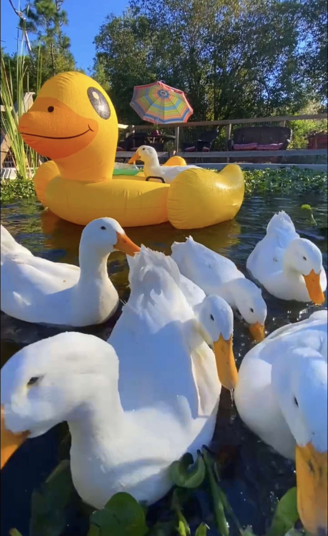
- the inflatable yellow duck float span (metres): 1.6
